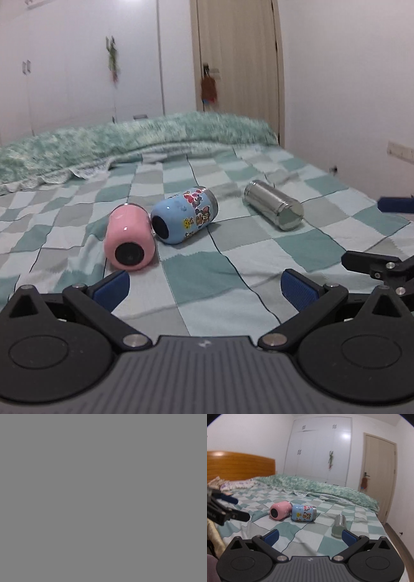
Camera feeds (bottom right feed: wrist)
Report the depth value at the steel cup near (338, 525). 37.4 cm
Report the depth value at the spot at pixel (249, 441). 126.7 cm
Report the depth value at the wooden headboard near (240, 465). 121.2 cm
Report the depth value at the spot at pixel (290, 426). 206.2 cm
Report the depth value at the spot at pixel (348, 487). 202.3 cm
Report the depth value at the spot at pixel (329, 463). 205.4 cm
